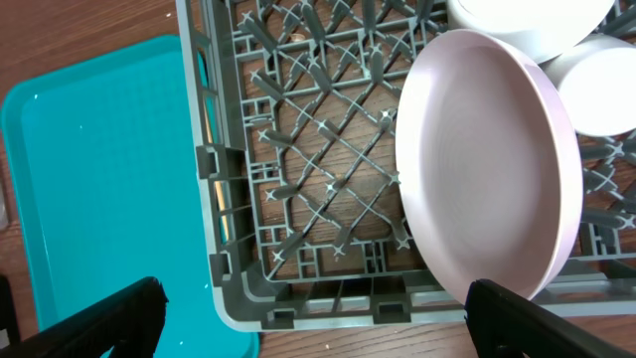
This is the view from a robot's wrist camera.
To center on the pale pink bowl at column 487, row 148, the arm must translate right.
In the pointing direction, the distance still to close between the jaws and the pale pink bowl is 13.3 centimetres.
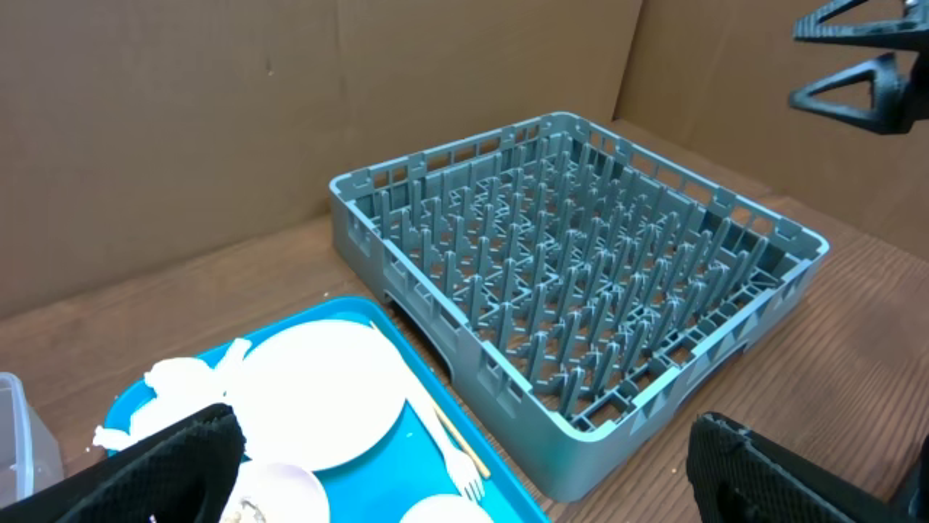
To center on the round white plate at column 314, row 394, the arm must translate left.
In the pointing direction, the distance still to close between the jaws and the round white plate at column 314, row 394 is 31.5 centimetres.
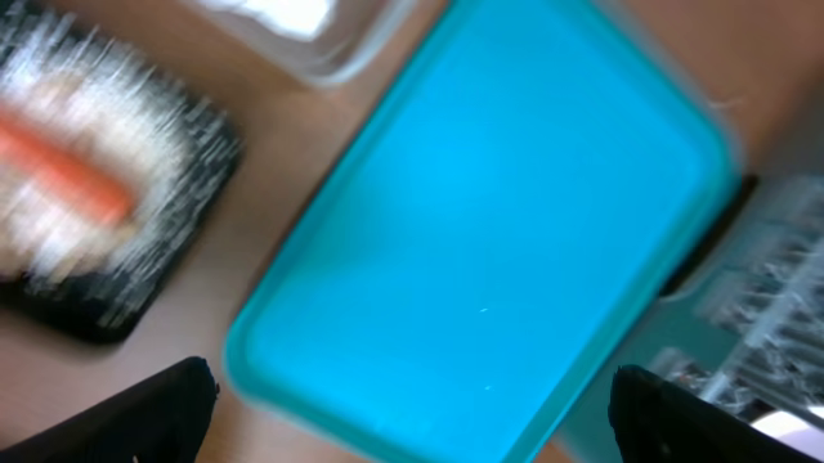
To center on the carrot, the arm must translate left.
In the pointing direction, the distance still to close between the jaws and the carrot is 19.0 centimetres.
